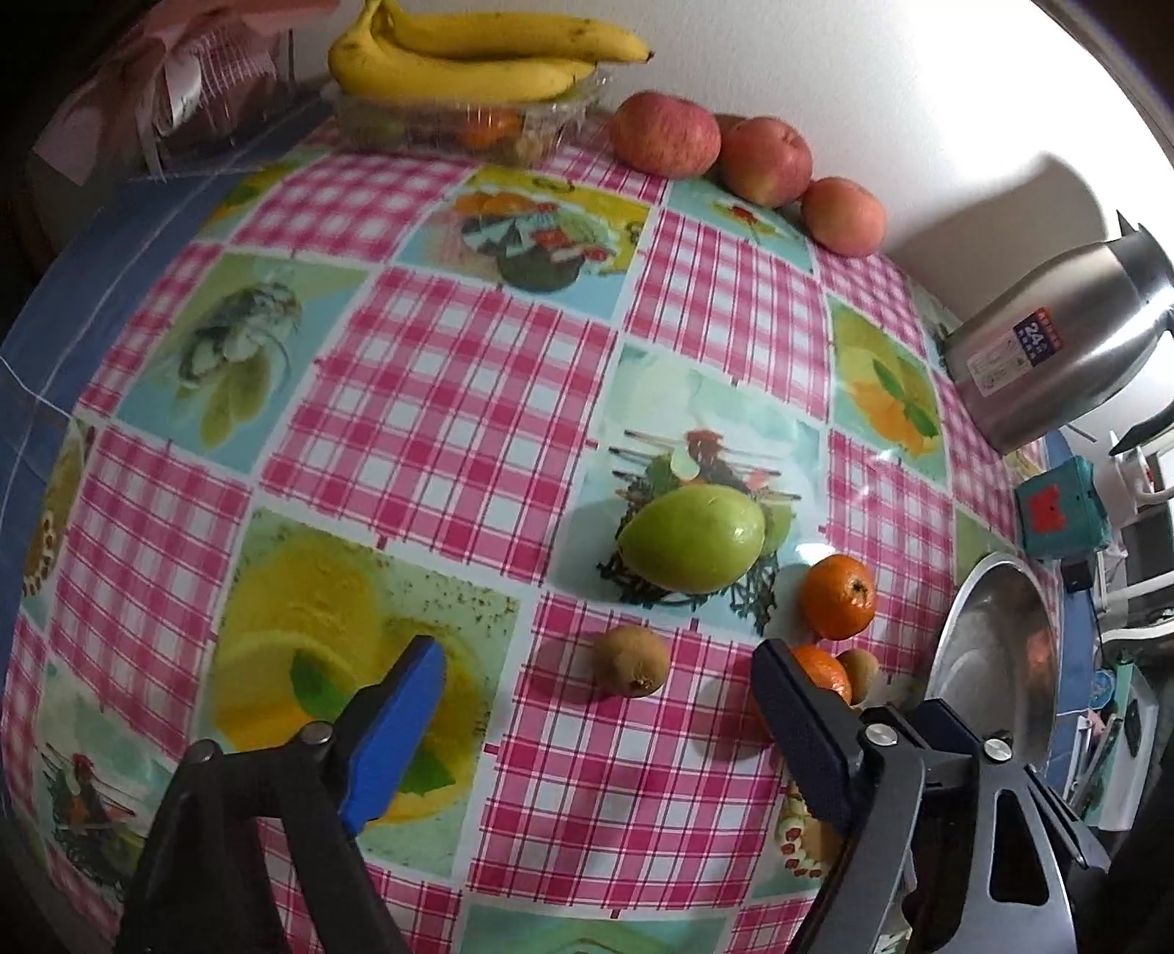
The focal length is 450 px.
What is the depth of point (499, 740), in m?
0.145
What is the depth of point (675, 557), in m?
0.149
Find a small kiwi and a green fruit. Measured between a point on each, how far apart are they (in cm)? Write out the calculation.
Small kiwi: pixel (632, 661), depth ≈ 14.2 cm
Green fruit: pixel (690, 540), depth ≈ 14.8 cm
Gap across the image ≈ 4.4 cm
Depth gap = 14.8 - 14.2 = 0.6 cm
Total distance = √(gap across the image² + depth gap²) = √(4.4² + 0.6²) = 4.4 cm
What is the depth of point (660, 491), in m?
0.187
